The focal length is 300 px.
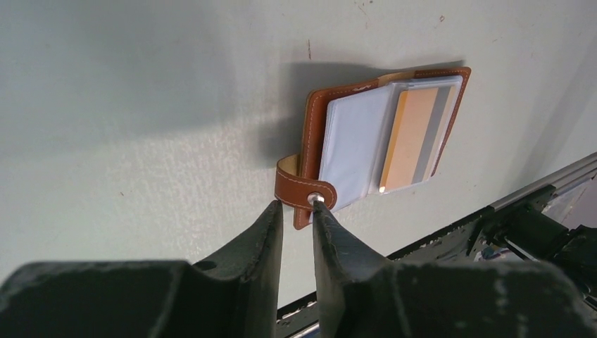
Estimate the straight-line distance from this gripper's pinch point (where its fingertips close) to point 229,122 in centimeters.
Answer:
6.1

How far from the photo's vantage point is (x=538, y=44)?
0.280m

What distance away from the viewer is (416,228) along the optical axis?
0.352 meters

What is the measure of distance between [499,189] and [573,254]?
12.3 centimetres

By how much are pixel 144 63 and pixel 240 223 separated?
118 millimetres

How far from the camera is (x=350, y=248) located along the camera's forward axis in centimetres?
8.5

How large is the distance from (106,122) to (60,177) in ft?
0.113

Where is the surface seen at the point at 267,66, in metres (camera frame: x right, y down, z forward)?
(-0.017, -0.056, 0.163)

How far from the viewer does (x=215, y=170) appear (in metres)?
0.180

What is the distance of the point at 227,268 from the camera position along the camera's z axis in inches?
2.75

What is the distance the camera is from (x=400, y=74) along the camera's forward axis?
211mm

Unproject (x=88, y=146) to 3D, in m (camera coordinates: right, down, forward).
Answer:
(-0.099, -0.011, 0.140)

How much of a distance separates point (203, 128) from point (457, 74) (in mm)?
196

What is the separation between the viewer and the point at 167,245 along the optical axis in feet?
0.625

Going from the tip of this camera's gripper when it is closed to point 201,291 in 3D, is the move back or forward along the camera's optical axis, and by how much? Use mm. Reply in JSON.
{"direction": "back", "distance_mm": 110}

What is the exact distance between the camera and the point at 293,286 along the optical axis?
11.24 inches

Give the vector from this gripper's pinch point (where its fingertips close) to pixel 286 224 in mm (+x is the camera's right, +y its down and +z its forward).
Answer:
(-9, 24, 87)

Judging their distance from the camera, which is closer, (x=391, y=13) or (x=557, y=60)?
(x=391, y=13)

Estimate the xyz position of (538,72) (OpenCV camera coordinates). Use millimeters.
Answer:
(244, -100, 307)

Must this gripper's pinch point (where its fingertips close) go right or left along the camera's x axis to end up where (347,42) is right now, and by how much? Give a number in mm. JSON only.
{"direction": "right", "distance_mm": 30}

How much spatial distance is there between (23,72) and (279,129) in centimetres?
11.8

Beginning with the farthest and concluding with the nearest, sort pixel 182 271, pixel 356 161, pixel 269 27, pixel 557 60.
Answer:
pixel 557 60 > pixel 356 161 > pixel 269 27 > pixel 182 271

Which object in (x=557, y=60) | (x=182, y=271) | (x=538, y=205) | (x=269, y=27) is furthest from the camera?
(x=538, y=205)

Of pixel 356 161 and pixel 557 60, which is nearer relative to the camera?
pixel 356 161

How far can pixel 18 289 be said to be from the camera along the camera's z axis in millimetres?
32

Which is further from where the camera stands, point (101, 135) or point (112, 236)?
point (112, 236)

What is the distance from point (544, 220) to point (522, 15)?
1.111 feet
